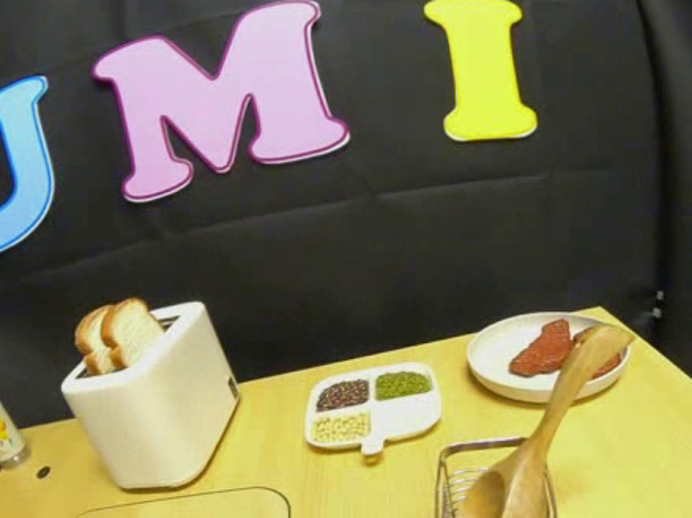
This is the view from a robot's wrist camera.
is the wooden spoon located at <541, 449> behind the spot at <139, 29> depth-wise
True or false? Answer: False
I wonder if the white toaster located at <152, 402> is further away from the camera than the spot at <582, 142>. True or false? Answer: False
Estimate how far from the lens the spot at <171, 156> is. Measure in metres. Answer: 0.726
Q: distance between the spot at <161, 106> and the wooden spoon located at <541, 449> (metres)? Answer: 0.718
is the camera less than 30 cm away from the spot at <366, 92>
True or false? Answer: False
